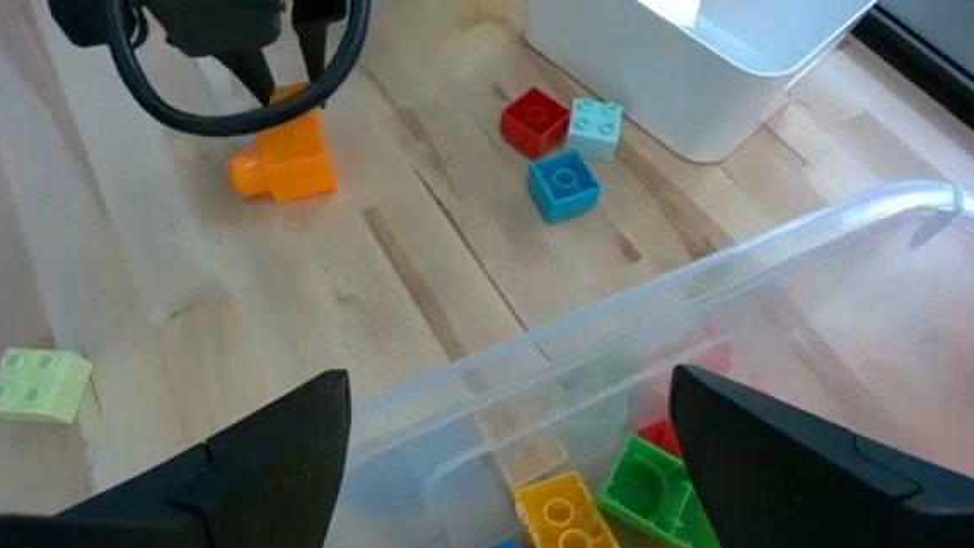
Q1. To push the orange brick at x=282, y=169 away from the blue brick at x=563, y=185, should I put my hand on the right or left side of the orange brick at x=282, y=169, as seen from the camera?
A1. Right.

Q2. To slide the orange brick at x=282, y=169 toward the blue brick at x=563, y=185, which way should I push it, right or left, from the camera's view?
A2. Right.

Q3. Were the green brick at x=40, y=383 dragged directly away from the gripper, would it drift right or left in this view?
A3. Left.

Q4. Suppose you tipped the photo onto its side so its top edge faced right. Which of the orange brick at x=282, y=169 or the green brick at x=40, y=383 would sit nearer the right edge?
A4. The orange brick.

Q5. If a level laser beam moves upward across the image from its bottom, which of the green brick at x=40, y=383 or the orange brick at x=282, y=169 does it cross first?
A5. The green brick.

Q6. Which side of the green brick at x=40, y=383 would you tap to send it away from the middle of the picture, left or right?
A6. Right.

